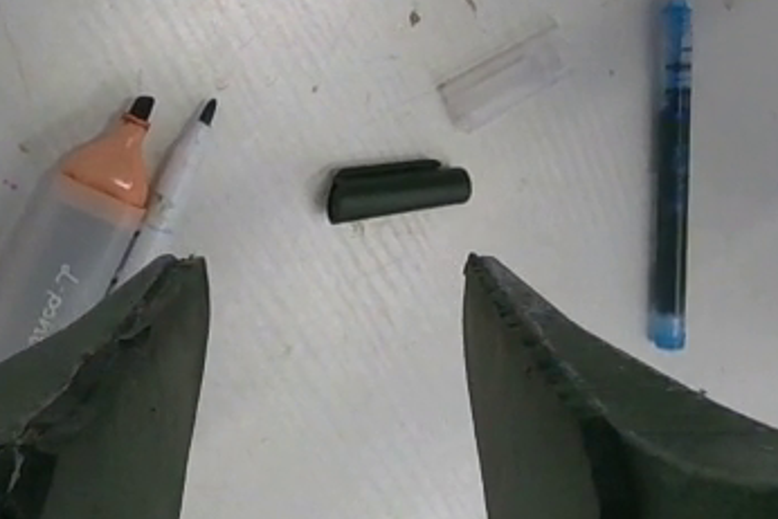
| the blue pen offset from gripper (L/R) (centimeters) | 11 right |
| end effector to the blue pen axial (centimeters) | 11 |
